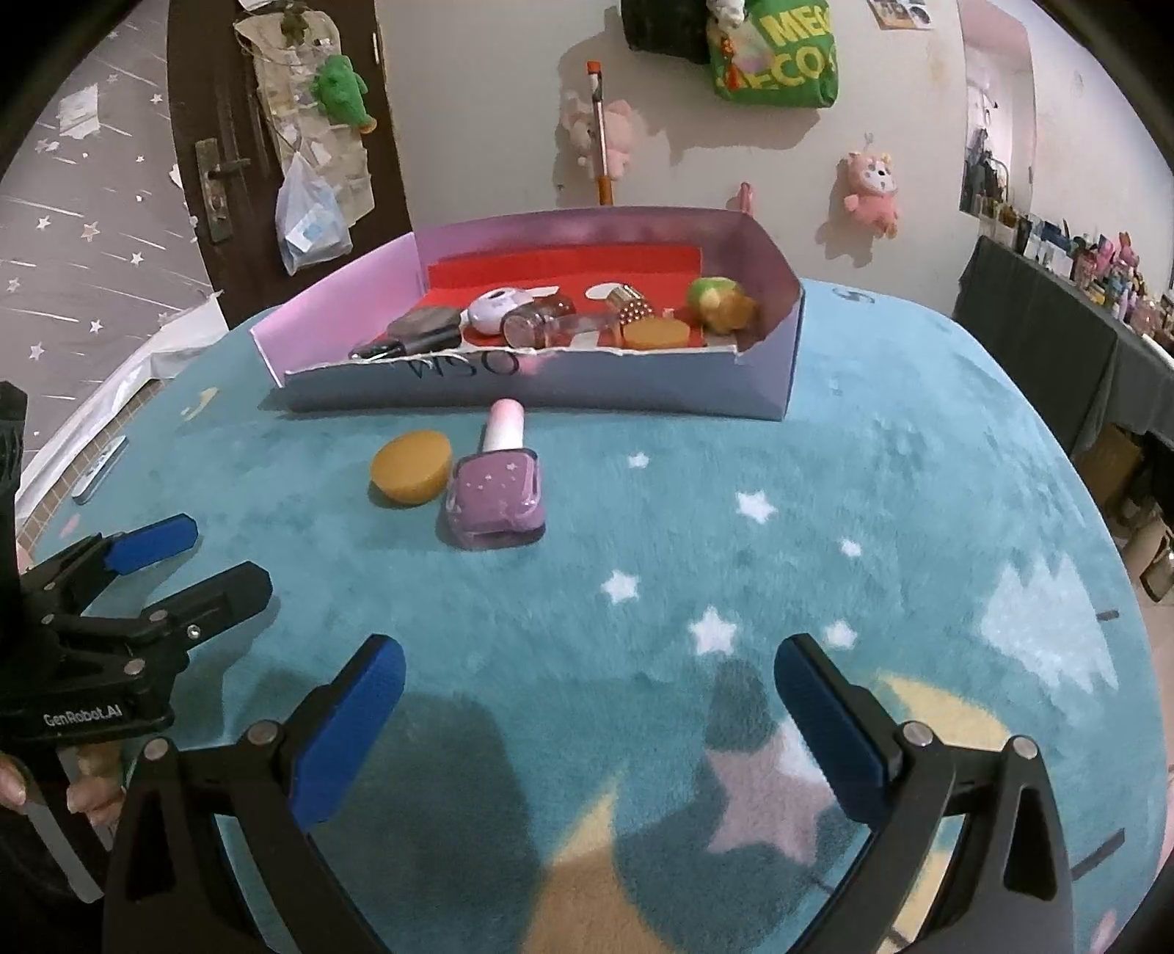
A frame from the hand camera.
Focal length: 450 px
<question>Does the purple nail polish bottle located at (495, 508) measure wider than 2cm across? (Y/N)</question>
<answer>Y</answer>
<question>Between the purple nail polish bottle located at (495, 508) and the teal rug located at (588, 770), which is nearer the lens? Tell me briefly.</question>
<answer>Looks like the teal rug.</answer>
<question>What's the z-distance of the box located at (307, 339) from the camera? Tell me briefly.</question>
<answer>Looks like 26.3cm.</answer>
